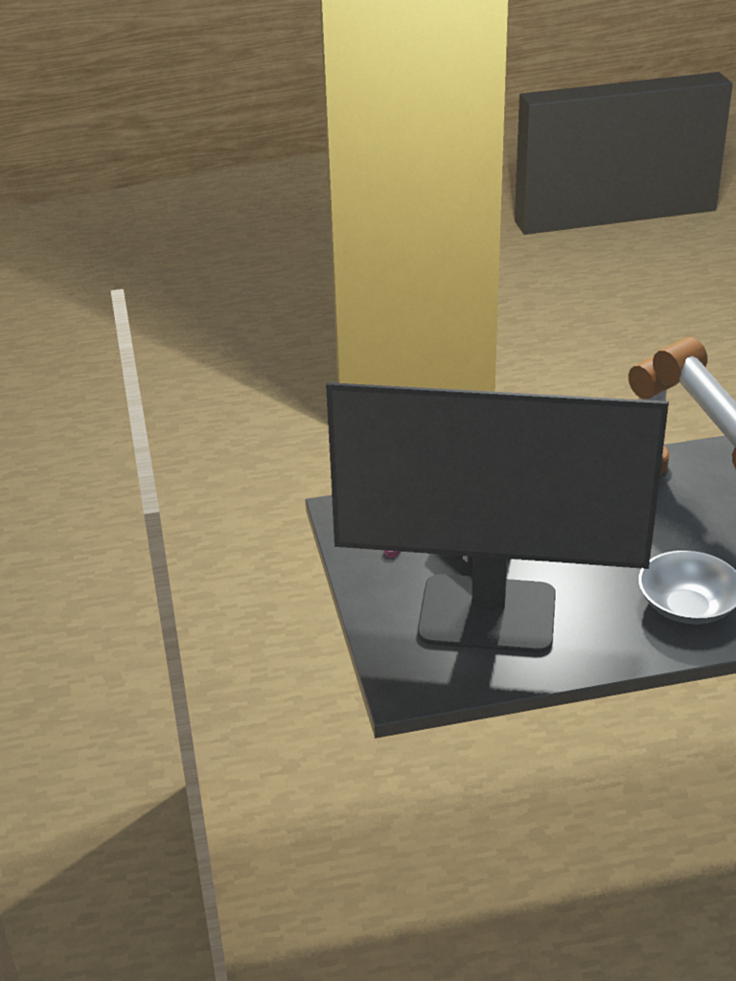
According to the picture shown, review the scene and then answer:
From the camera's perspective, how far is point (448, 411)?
209.6 cm

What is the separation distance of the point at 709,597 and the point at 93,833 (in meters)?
1.369

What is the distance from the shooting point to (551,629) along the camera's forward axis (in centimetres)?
228.2

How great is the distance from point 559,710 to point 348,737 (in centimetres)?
47.6

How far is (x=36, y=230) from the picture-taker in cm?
515.9

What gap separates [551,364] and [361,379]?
689mm

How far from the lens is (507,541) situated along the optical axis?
222.8 centimetres

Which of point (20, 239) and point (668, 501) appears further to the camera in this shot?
point (20, 239)

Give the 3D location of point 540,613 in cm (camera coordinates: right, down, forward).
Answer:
(28.5, 20.3, 231.4)

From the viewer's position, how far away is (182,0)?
512.1 cm

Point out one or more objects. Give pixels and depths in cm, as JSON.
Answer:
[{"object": "bowl", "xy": [689, 586], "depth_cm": 236.6}]

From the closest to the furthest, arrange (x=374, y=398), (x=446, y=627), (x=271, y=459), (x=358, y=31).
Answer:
(x=374, y=398), (x=446, y=627), (x=358, y=31), (x=271, y=459)

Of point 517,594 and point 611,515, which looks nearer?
point 611,515

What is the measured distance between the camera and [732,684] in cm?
319.0

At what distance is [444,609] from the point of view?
232.8 cm

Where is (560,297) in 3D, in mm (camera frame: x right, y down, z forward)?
(636, -640, 4651)

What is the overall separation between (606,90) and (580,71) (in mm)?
1118

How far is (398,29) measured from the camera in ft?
11.117
